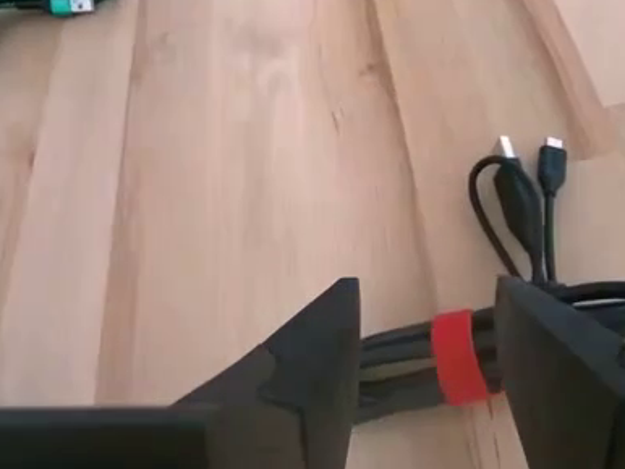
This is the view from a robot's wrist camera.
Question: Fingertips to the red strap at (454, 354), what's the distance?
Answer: Roughly 6.3 cm.

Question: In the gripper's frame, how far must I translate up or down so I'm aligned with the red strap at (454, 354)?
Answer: Down by 4.5 cm.

